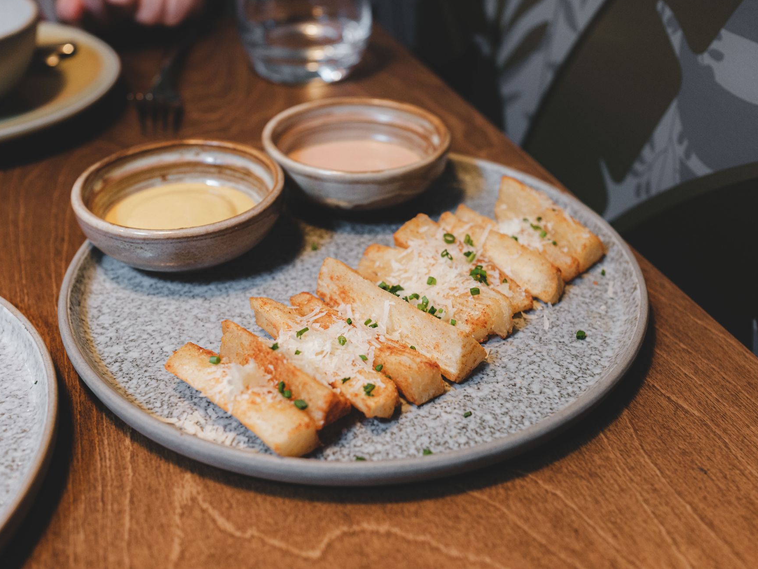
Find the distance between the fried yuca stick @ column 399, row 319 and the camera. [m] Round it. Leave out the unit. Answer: 0.35
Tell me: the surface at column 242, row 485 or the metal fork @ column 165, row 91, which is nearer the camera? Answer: surface at column 242, row 485
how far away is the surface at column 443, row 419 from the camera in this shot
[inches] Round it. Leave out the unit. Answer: 13
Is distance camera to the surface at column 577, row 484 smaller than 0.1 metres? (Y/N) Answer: N.
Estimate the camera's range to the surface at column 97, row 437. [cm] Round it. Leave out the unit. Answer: 32
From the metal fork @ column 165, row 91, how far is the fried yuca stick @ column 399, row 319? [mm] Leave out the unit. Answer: 300
